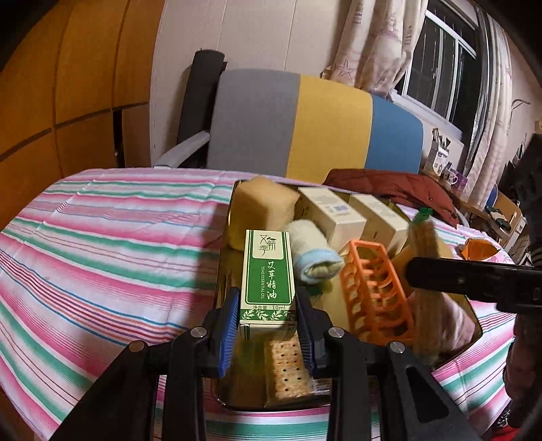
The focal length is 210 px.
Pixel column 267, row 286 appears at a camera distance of 11.0 cm.
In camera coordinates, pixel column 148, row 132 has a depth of 106.2 cm.
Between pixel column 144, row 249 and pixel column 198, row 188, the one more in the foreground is pixel column 144, row 249.
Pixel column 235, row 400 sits 11.7 cm from the camera.
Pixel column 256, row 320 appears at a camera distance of 9.5 cm.
